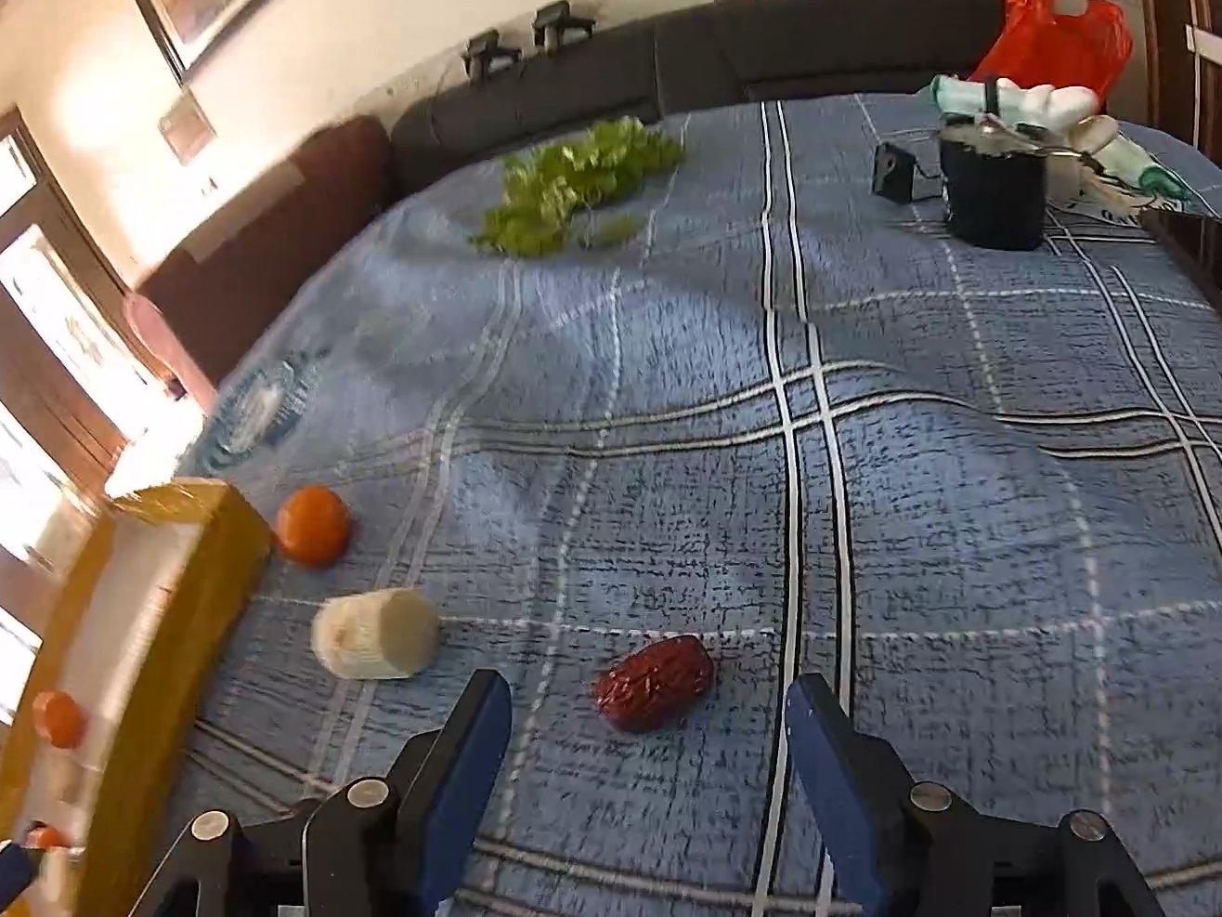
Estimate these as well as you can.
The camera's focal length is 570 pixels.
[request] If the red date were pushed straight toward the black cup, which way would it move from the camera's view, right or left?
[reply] right
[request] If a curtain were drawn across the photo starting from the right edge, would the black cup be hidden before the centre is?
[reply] yes
